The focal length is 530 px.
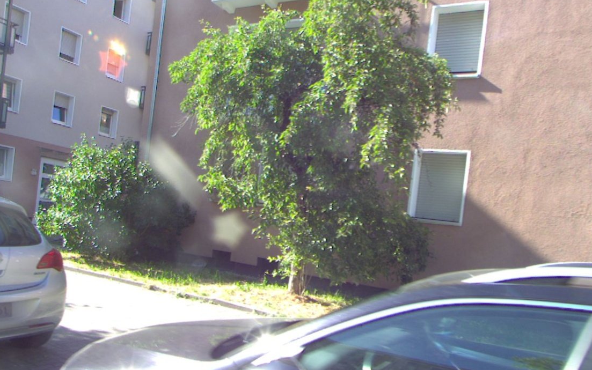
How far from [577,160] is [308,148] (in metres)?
4.67

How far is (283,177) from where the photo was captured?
954cm

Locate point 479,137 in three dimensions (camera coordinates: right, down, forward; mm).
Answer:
(3460, -848, 10134)

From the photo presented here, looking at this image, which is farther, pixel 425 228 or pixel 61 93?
pixel 61 93

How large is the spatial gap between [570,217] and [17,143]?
21.6 metres

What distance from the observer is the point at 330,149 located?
782 cm

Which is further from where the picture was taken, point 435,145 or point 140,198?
point 140,198

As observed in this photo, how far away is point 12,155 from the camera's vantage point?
2267cm

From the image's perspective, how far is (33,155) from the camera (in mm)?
23430

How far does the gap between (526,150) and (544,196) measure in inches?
33.9

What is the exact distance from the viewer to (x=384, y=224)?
9.19m

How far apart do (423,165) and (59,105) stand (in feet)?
64.4

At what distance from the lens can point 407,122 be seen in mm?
7548

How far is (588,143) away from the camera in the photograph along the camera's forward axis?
9.21m

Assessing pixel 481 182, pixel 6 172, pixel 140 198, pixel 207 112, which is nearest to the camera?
pixel 207 112

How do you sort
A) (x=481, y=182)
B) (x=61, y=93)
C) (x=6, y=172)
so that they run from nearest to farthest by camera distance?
(x=481, y=182), (x=6, y=172), (x=61, y=93)

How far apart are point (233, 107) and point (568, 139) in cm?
609

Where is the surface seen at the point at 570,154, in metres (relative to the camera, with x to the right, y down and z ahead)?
(4.75, -0.49, 9.32)

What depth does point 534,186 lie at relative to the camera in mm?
9547

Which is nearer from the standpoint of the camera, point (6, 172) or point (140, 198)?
point (140, 198)

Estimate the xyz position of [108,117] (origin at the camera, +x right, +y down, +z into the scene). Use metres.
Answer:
(-9.64, -3.28, 27.58)

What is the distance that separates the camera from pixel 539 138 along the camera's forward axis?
9603mm

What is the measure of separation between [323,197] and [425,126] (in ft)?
6.91
